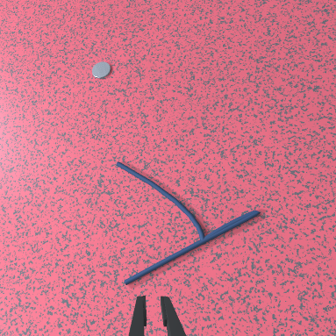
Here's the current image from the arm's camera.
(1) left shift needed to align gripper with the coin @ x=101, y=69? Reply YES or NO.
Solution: YES
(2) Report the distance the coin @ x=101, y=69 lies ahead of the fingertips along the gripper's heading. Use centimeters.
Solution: 22.2 centimeters
